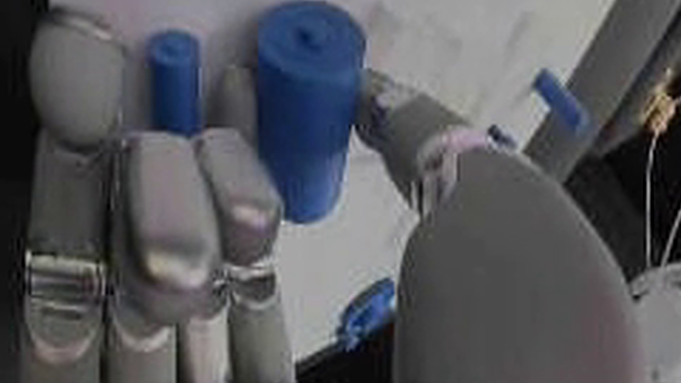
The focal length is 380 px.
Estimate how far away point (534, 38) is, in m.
0.199
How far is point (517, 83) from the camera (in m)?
0.221
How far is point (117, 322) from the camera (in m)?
0.078
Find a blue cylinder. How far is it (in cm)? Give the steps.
Position in the image: (310, 55)
Edges: (259, 112), (353, 112)
Span in the image = 353 − 259 = 94 px
Real span ≈ 2.8 cm
Depth = focal length × real span / span in the image = 380 × 2.8 / 94 = 11.3 cm
